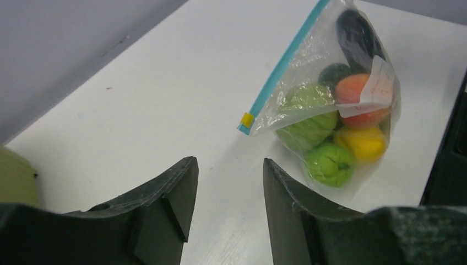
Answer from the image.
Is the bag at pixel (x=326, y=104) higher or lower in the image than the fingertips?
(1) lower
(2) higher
2
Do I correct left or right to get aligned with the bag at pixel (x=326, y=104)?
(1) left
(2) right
2
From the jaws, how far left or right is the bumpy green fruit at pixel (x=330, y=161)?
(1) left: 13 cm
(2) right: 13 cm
2
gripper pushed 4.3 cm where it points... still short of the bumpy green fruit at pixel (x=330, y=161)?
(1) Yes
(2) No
1
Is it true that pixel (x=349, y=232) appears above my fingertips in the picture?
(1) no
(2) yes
1
